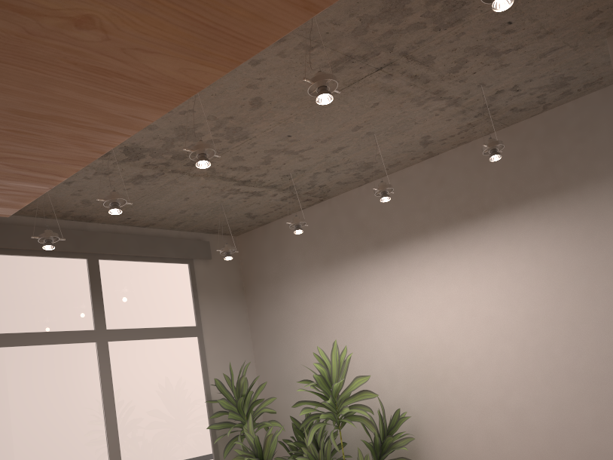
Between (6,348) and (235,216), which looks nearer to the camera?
(6,348)

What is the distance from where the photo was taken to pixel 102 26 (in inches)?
62.3

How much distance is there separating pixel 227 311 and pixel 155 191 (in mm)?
1739

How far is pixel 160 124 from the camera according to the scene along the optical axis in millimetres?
3996

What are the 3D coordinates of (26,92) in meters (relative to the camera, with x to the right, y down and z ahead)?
(-0.73, -0.35, 1.82)

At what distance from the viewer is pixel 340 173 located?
5358 millimetres

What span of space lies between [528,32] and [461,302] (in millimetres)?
2135

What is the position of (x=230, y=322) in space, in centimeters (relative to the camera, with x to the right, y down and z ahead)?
(-74, 90, 643)

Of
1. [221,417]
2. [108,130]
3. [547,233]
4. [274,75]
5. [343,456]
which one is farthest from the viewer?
[221,417]

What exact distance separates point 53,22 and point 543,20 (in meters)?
2.67

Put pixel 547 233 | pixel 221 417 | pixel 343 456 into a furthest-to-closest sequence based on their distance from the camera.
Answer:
pixel 221 417
pixel 343 456
pixel 547 233

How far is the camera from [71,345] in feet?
17.0

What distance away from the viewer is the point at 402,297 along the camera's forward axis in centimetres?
537

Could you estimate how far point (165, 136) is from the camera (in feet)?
13.7

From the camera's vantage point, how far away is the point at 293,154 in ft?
15.7

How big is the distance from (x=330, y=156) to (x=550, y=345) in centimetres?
206

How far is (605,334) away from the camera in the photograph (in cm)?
425

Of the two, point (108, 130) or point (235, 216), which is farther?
point (235, 216)

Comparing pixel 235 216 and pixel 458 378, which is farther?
pixel 235 216

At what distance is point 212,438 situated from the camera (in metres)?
5.87

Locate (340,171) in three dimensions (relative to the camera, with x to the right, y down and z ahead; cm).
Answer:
(27, -45, 530)

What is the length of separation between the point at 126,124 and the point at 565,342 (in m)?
3.46

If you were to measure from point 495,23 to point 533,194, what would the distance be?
1.63m
